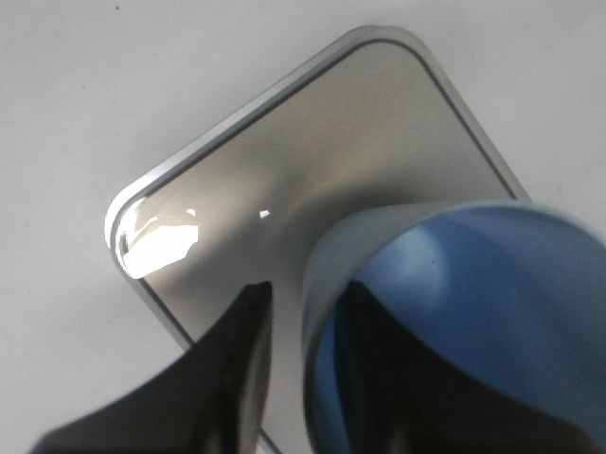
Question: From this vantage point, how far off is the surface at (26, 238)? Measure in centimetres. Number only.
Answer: 19.5

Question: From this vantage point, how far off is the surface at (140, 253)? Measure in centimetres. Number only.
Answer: 16.7

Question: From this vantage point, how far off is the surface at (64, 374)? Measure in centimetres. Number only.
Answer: 19.8

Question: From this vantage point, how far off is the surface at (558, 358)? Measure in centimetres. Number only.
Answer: 14.3

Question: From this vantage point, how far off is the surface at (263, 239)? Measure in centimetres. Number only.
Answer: 17.2

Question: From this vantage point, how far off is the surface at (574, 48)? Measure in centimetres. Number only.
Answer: 23.2

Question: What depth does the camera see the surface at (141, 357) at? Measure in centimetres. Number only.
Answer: 20.3

